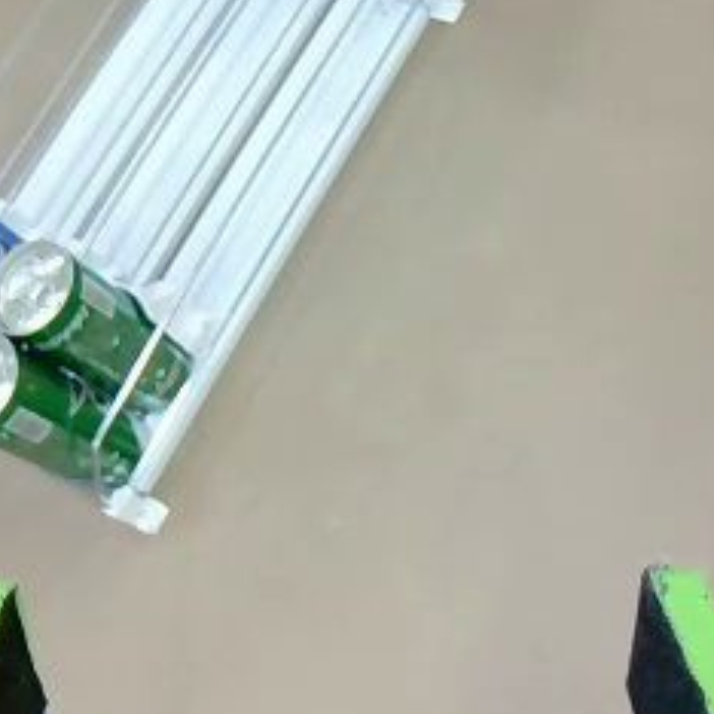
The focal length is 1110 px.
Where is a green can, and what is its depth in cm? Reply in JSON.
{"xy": [1, 398], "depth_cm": 51.1}
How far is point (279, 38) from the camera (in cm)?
72.5
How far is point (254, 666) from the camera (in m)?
0.560
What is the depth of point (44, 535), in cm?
63.8
